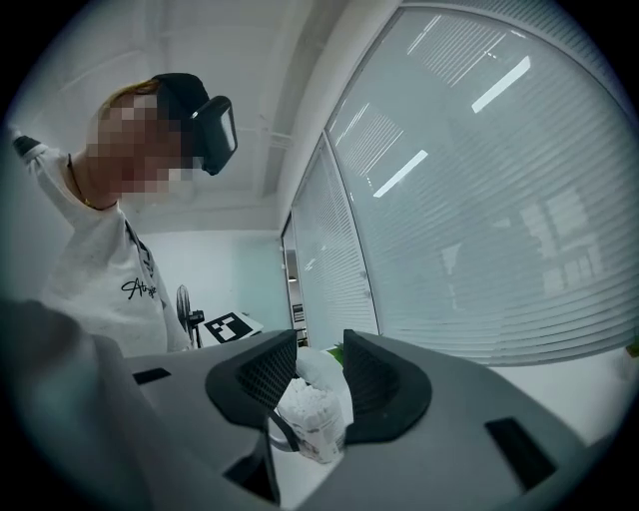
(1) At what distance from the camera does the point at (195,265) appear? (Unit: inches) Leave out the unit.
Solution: 77.9
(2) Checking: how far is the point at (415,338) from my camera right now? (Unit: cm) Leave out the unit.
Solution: 46.1
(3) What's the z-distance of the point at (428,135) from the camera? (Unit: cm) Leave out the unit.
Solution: 35.9
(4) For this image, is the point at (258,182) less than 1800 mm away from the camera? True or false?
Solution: false
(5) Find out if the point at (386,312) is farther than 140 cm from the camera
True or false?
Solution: false
